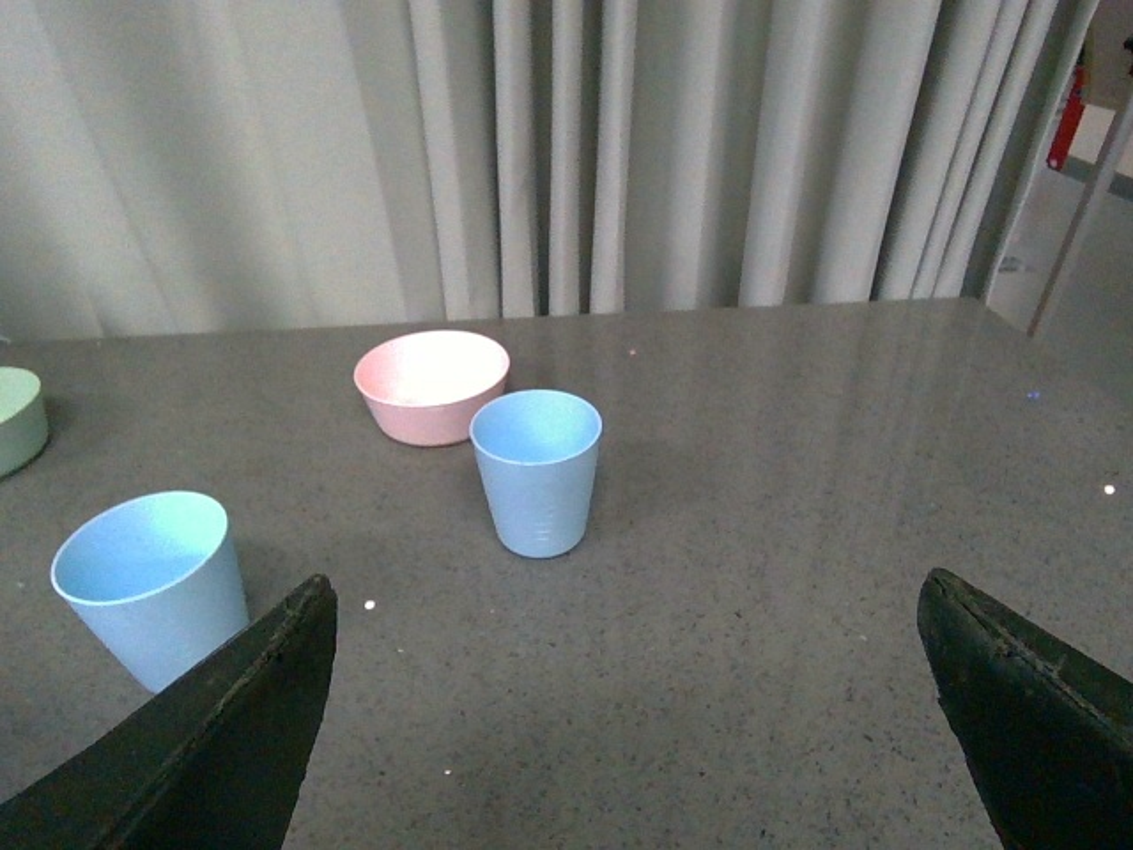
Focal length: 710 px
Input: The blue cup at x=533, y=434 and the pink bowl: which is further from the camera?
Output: pink bowl
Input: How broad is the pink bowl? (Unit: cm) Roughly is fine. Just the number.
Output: 11
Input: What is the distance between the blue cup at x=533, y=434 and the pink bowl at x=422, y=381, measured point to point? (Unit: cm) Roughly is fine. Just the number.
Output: 18
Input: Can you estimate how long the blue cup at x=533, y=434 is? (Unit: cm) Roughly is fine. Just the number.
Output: 10
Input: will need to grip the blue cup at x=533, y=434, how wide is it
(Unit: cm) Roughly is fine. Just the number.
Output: 6
